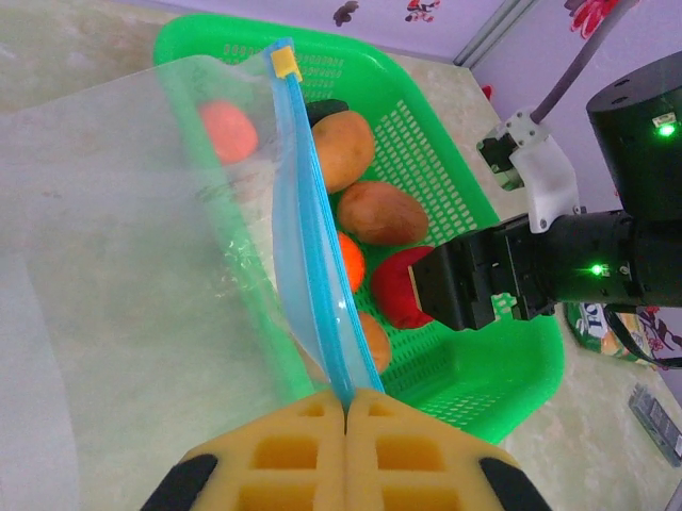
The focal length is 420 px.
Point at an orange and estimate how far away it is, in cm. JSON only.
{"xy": [354, 260], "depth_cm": 33.9}
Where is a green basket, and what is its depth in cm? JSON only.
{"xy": [482, 380], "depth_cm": 37.7}
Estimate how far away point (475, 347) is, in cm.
40.8
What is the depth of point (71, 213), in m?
0.290
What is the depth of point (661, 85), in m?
0.173
